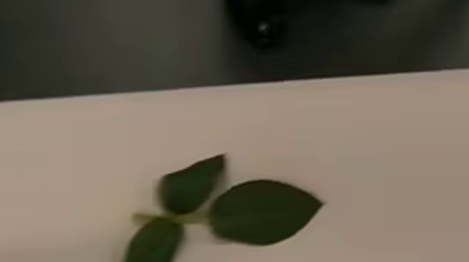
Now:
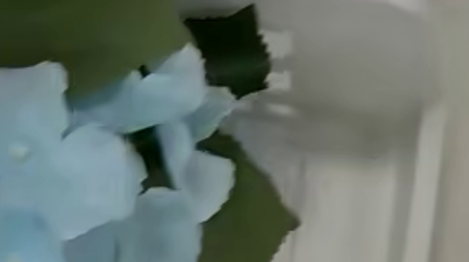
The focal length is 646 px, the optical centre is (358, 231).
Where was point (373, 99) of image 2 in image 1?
out of view
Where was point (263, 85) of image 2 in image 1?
out of view
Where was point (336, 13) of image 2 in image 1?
out of view
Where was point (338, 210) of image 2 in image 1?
out of view
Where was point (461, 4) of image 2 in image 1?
out of view
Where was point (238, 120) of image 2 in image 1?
out of view
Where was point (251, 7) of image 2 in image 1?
out of view
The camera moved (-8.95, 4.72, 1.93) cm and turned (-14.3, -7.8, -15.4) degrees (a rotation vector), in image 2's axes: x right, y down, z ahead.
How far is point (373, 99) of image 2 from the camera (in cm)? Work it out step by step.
In image 1: out of view, so can't triangulate
Estimated depth ≈ 33.2 cm
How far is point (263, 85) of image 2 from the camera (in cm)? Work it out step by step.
In image 1: out of view, so can't triangulate
Estimated depth ≈ 28.1 cm
